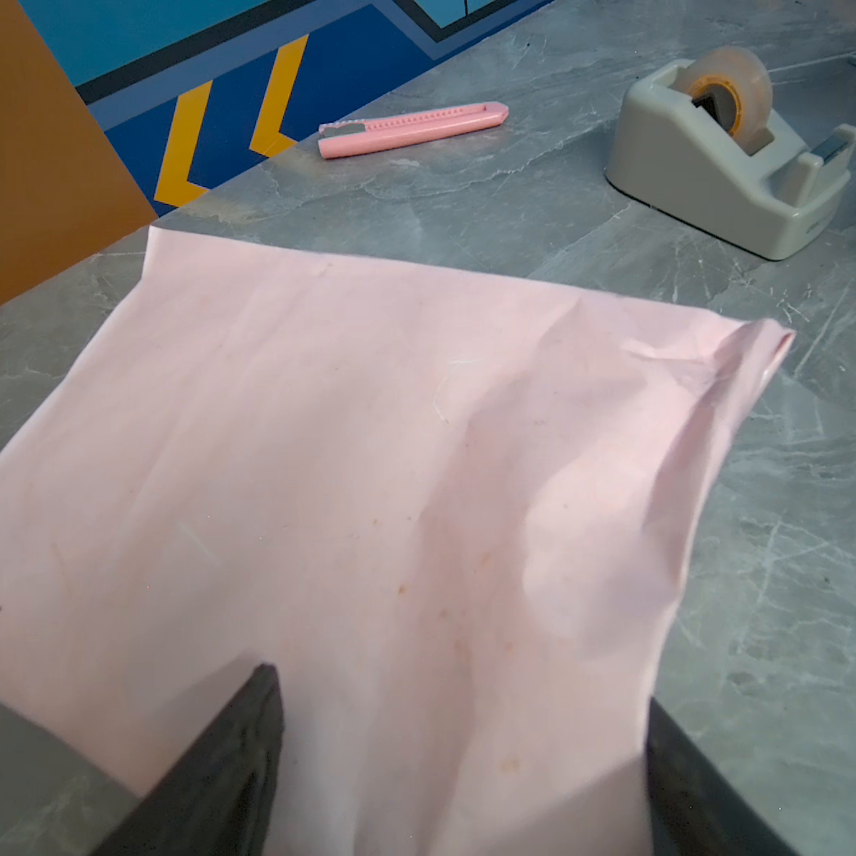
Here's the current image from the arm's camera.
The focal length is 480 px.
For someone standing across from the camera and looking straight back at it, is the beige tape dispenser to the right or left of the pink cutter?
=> left
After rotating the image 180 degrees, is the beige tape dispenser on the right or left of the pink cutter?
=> left
